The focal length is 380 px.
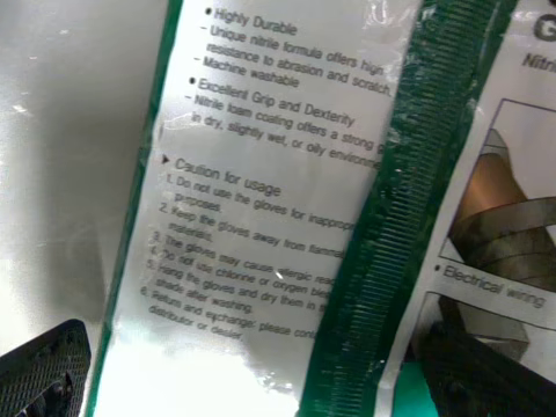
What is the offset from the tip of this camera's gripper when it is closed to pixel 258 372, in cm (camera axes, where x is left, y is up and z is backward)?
(-0.2, -0.8, -0.1)

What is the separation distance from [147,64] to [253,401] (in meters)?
0.088

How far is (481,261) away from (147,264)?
0.080 m

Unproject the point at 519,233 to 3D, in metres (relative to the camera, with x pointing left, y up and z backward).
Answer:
(-0.056, -0.006, -0.091)

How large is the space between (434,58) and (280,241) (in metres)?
0.052

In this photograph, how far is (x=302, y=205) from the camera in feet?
0.289

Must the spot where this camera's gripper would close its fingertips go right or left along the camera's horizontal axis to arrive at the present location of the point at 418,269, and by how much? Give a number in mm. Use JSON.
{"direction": "right", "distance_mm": 41}

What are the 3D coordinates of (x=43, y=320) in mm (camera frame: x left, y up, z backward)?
(64, -30, -97)

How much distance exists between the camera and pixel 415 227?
90 mm

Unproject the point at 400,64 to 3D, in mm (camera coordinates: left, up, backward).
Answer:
(-26, 31, -83)

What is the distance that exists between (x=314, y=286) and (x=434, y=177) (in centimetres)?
3.8

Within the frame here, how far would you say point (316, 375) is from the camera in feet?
0.316

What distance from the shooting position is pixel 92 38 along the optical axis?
3.32 inches

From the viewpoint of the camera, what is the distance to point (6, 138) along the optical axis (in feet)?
0.286

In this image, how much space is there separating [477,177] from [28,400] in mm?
106

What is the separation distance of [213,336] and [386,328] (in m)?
0.043

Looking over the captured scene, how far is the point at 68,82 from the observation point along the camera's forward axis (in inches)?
3.39

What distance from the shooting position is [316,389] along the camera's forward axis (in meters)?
0.097

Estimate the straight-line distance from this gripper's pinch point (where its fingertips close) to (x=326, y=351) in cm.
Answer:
1.9

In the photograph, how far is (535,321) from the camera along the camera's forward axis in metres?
0.094

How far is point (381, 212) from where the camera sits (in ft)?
0.292
